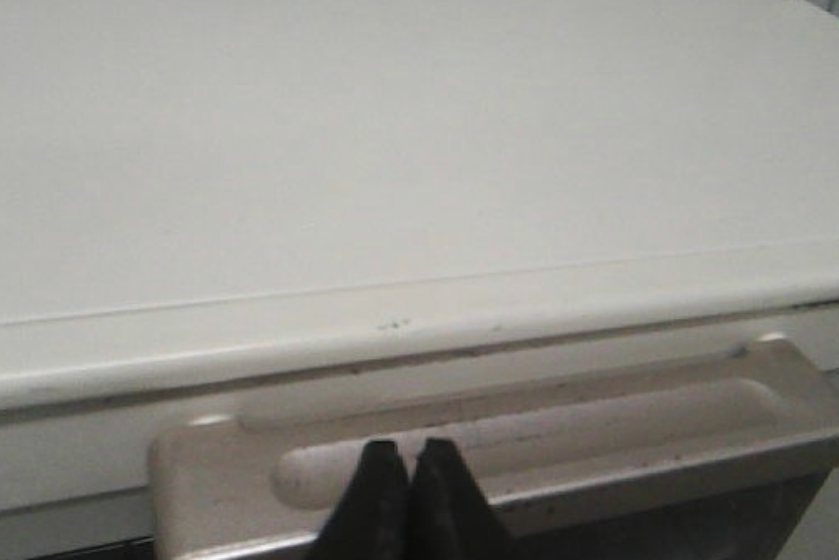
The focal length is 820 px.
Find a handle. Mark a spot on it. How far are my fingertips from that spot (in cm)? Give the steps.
Where the fingertips would meet: at (405, 500), depth ≈ 11.6 cm
Handle: at (584, 448), depth ≈ 14.5 cm
Ahead = object depth - fingertip depth = 14.5 - 11.6 = 2.9 cm
Right of the fingertips ≈ 3.1 cm
Down from the fingertips ≈ -0.1 cm
Distance = √(ahead² + right² + down²) = √(2.9² + 3.1² + (-0.1)²) = 4.2 cm
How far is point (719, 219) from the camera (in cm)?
18.4
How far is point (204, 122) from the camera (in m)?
0.193
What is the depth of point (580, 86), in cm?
24.0
